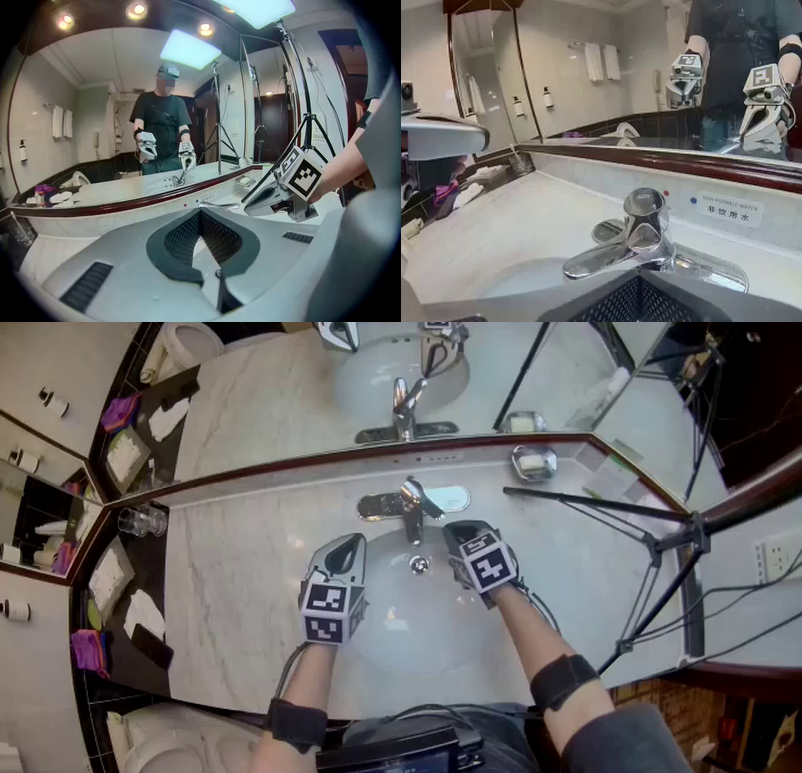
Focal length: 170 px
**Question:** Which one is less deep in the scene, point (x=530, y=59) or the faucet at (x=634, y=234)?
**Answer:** The faucet at (x=634, y=234)

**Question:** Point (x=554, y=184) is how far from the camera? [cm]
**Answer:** 62.4 centimetres

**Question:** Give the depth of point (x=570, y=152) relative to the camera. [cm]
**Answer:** 50.9 centimetres

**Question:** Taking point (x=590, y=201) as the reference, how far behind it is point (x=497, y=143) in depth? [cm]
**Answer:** 95.8 centimetres

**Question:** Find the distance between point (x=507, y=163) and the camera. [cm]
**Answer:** 102.8 centimetres

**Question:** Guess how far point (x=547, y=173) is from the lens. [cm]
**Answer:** 74.4 centimetres

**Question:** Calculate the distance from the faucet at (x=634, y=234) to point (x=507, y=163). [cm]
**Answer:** 105.4 centimetres

